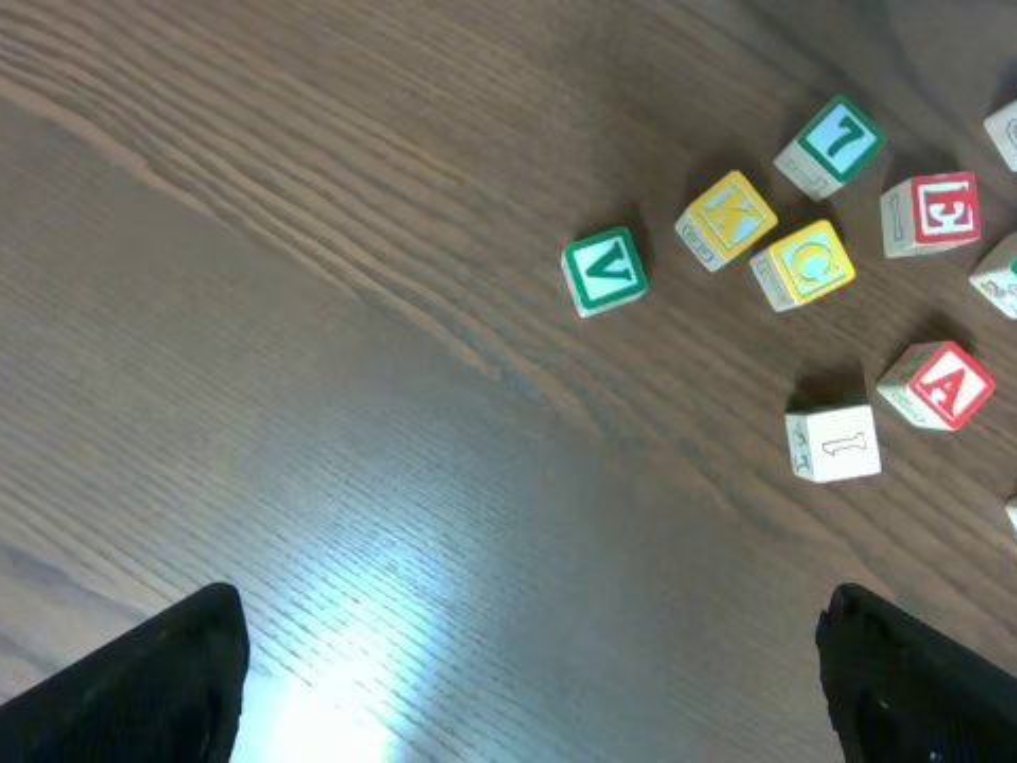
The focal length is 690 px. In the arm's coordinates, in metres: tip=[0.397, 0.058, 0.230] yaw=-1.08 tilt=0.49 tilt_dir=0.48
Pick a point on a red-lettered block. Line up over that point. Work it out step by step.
Red-lettered block: pixel (937, 384)
Going straight down, the gripper lands at: (521, 469)
Error right in the image ≈ 0.182 m
Error up in the image ≈ 0.041 m
Image right, in the arm's axes = (cos(yaw), sin(yaw)) = (cos(-1.08), sin(-1.08)) = (0.471, -0.882)
Image up, in the arm's axes = (-sin(yaw), cos(yaw)) = (0.882, 0.471)
Move = error right × image right + error up × image up = 0.182 × (0.471, -0.882) + 0.041 × (0.882, 0.471) = (0.122, -0.141) m
New position = tip + move = (0.397, 0.058) + (0.122, -0.141) = (0.519, -0.083) m
Distance to move = √(0.122² + (-0.141)²) = 0.186 m
Already lined up (within 0.02 m)? 0.186 ≥ 0.02, so no
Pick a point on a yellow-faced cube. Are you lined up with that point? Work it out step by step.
Yellow-faced cube: pixel (725, 221)
Going straight down, the gripper lands at: (521, 469)
Error right in the image ≈ 0.089 m
Error up in the image ≈ 0.113 m
Image right, in the arm's axes = (cos(yaw), sin(yaw)) = (cos(-1.08), sin(-1.08)) = (0.471, -0.882)
Image up, in the arm's axes = (-sin(yaw), cos(yaw)) = (0.882, 0.471)
Move = error right × image right + error up × image up = 0.089 × (0.471, -0.882) + 0.113 × (0.882, 0.471) = (0.142, -0.025) m
New position = tip + move = (0.397, 0.058) + (0.142, -0.025) = (0.539, 0.033) m
Distance to move = √(0.142² + (-0.025)²) = 0.144 m
Lined up (within 0.02 m)? 0.144 ≥ 0.02, so no
